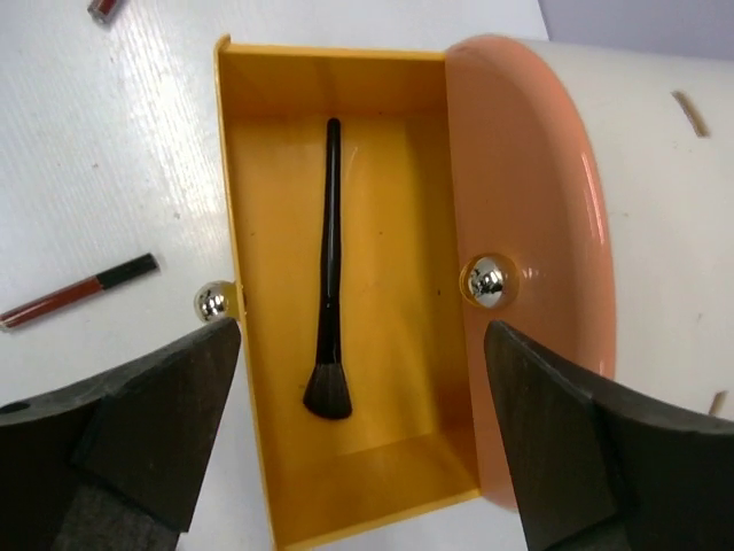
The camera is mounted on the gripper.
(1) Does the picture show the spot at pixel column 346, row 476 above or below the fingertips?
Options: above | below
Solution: below
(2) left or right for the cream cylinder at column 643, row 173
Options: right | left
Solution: right
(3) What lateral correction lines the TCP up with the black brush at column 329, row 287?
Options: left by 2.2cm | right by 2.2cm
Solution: left by 2.2cm
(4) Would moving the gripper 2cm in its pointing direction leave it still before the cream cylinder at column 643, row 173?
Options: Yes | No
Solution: Yes
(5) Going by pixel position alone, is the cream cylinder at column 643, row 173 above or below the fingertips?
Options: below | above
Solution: above
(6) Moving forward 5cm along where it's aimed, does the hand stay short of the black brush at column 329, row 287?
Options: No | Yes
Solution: Yes
